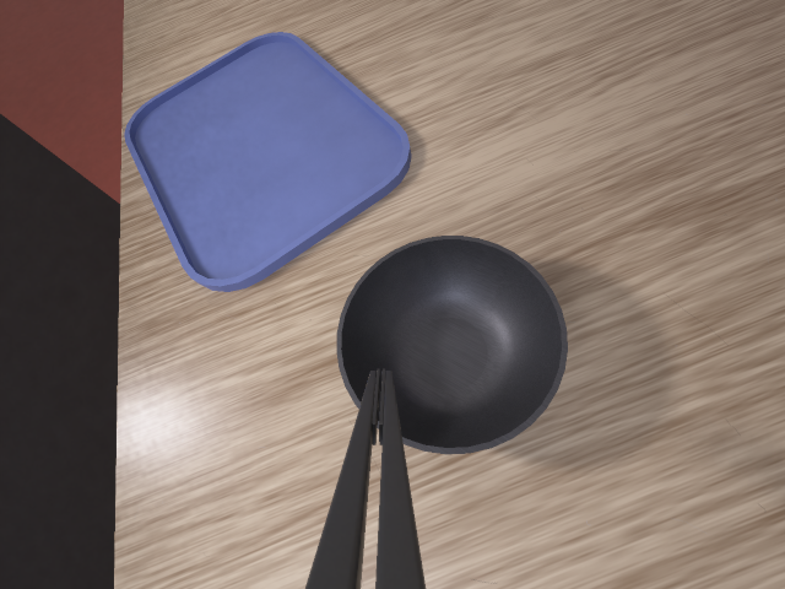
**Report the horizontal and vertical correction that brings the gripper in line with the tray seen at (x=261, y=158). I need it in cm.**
left 12.8cm and up 9.7cm

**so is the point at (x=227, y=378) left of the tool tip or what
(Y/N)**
Y

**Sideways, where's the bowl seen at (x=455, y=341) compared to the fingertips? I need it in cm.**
right 4.7cm

